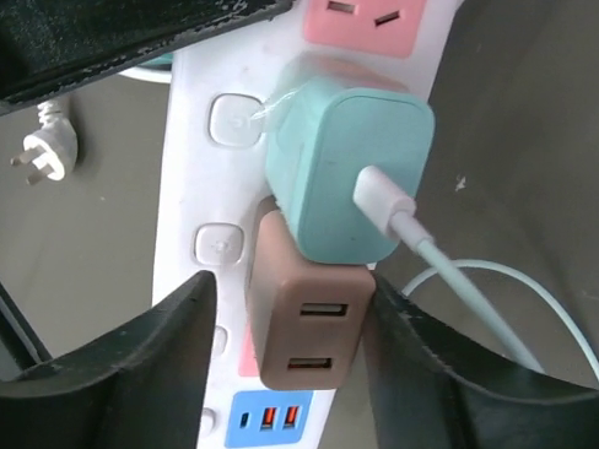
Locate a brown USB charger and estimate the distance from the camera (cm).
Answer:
(306, 322), 12.2 cm

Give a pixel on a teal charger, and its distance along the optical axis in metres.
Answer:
(355, 174), 0.111 metres

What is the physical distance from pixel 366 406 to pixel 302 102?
0.182 metres

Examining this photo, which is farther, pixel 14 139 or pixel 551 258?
pixel 14 139

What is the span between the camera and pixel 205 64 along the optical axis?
4.94 inches

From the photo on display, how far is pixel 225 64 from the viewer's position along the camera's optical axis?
0.127 meters

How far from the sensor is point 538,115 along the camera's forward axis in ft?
0.637

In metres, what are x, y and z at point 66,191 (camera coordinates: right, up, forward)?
(-0.169, 0.024, 0.347)

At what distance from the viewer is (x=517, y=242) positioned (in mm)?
203

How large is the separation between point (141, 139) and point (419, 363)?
0.871 ft

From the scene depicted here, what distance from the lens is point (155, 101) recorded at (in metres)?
0.295

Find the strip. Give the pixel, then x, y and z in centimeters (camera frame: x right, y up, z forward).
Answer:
(195,180), at (-3.0, 1.3, 14.1)

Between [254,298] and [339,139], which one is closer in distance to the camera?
[339,139]

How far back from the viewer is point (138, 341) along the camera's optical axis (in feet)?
0.293

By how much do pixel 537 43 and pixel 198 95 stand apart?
0.471 feet

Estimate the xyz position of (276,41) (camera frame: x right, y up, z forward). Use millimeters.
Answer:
(-6, 49, 126)

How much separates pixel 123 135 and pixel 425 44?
235 millimetres

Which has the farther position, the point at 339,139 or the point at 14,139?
the point at 14,139

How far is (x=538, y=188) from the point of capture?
197 mm

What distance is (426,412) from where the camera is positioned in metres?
0.075
